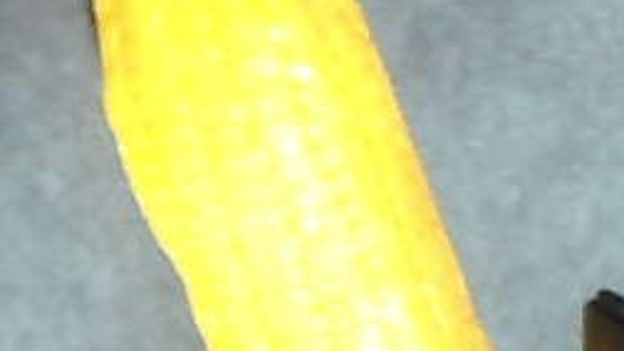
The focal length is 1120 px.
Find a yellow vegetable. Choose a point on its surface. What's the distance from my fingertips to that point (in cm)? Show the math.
Where the fingertips would meet: at (208, 334), depth ≈ 13.3 cm
Yellow vegetable: at (271, 156), depth ≈ 16.3 cm
Forward = object depth - fingertip depth = 16.3 - 13.3 = 3.0 cm
Right of the fingertips ≈ 0.9 cm
Down from the fingertips ≈ -2.0 cm
Total distance = √(forward² + right² + down²) = √(3.0² + 0.9² + (-2.0)²) = 3.7 cm
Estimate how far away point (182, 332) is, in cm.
20.2
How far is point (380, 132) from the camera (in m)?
0.169
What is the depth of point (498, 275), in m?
0.214
